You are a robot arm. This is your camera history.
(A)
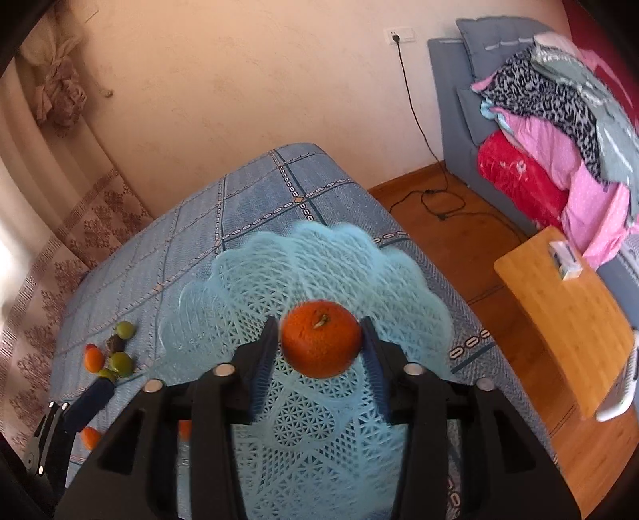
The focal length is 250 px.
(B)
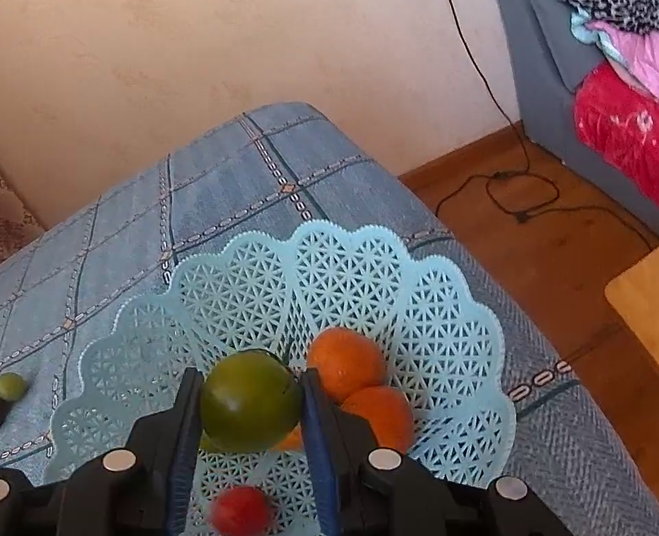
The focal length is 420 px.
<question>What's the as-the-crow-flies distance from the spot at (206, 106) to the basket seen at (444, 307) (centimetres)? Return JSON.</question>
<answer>{"value_cm": 111.5}</answer>
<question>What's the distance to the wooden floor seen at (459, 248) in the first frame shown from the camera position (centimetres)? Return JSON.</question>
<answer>{"value_cm": 102.0}</answer>
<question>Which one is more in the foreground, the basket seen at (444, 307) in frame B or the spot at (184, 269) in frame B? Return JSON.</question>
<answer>{"value": "basket seen at (444, 307) in frame B"}</answer>
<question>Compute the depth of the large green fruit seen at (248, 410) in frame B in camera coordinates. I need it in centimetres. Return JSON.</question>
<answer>{"value_cm": 10.7}</answer>
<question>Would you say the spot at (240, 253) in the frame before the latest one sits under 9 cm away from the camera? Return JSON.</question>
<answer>{"value": false}</answer>
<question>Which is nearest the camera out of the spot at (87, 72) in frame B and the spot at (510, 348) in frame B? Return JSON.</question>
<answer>{"value": "spot at (510, 348) in frame B"}</answer>
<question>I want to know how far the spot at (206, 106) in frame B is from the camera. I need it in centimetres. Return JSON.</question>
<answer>{"value_cm": 111.0}</answer>
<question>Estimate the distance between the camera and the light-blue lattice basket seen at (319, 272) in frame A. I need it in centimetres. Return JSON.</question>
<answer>{"value_cm": 19.7}</answer>
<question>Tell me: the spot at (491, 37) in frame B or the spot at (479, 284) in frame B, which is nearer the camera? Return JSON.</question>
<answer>{"value": "spot at (479, 284) in frame B"}</answer>
